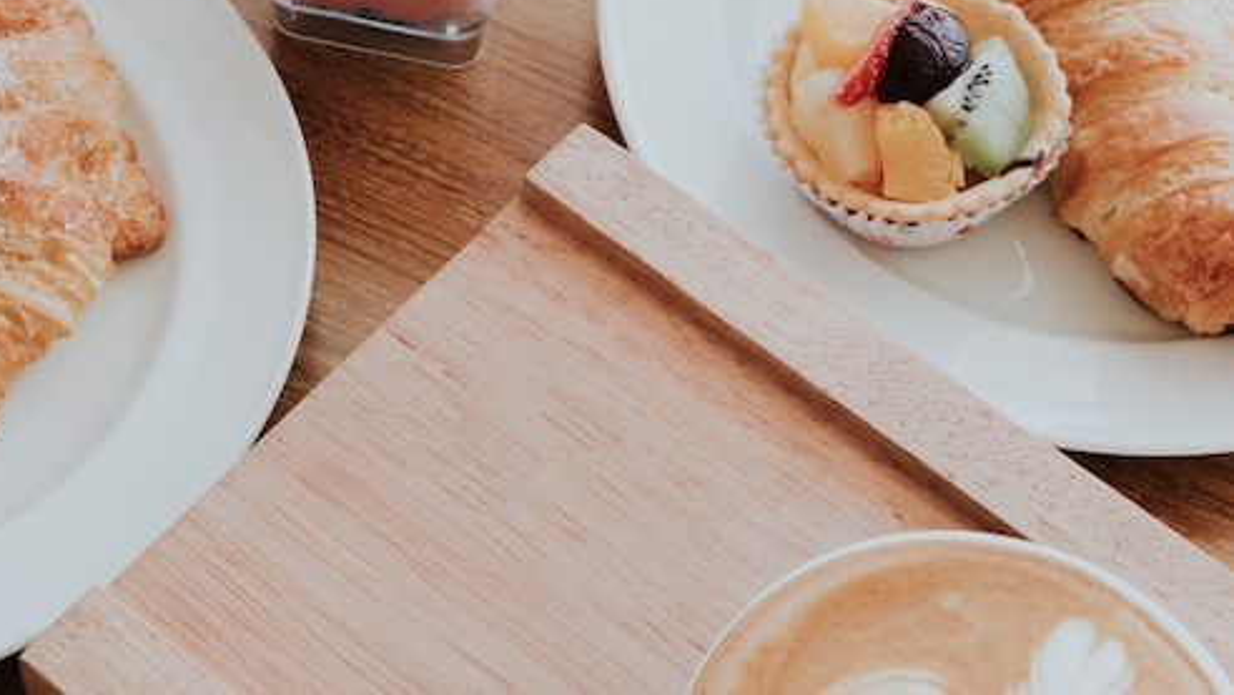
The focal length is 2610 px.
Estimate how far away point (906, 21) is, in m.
0.514
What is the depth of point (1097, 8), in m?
0.539
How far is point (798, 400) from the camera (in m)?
0.407
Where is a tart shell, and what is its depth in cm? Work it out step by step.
Location: (964, 201)
Endpoints: (796, 184), (1062, 74)
Apparent size = sqrt((1062 - 796)^2 + (184 - 74)^2) = 288 px
Actual size: about 5.7 cm
Distance = focal length * actual size / apparent size = 2610 * 5.7 / 288 = 51.7 cm
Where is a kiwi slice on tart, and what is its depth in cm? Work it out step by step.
Location: (986, 109)
Endpoints: (984, 174), (991, 36)
Apparent size = sqrt((991 - 984)^2 + (174 - 36)^2) = 138 px
Actual size: about 2.7 cm
Distance = focal length * actual size / apparent size = 2610 * 2.7 / 138 = 51.1 cm
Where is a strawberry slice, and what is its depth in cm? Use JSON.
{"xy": [876, 53], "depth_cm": 51.2}
